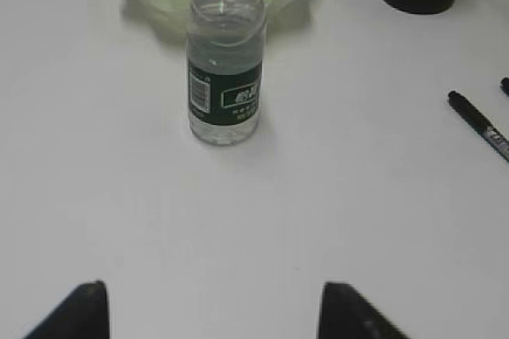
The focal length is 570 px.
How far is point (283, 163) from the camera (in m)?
0.461
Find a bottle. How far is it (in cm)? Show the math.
Pixel: (226, 33)
Opposite edges: (187, 30), (264, 34)
Span in the image = sqrt((264 - 187)^2 + (34 - 30)^2) = 77 px
Actual span ≈ 5.5 cm
Distance = focal length * actual span / span in the image = 570 * 5.5 / 77 = 40.7 cm
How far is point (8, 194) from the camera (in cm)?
44.1
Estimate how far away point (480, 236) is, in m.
0.413
